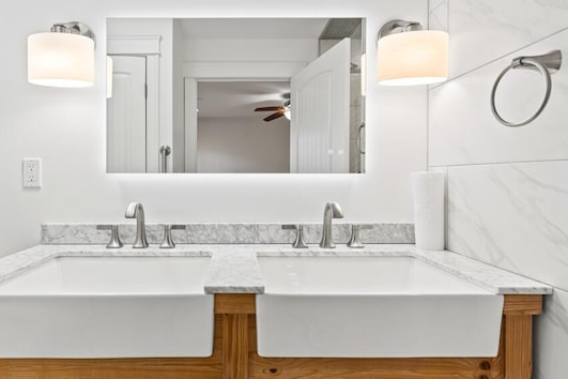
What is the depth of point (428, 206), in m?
1.460
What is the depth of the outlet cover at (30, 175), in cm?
161.3
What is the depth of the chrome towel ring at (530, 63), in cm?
97.4
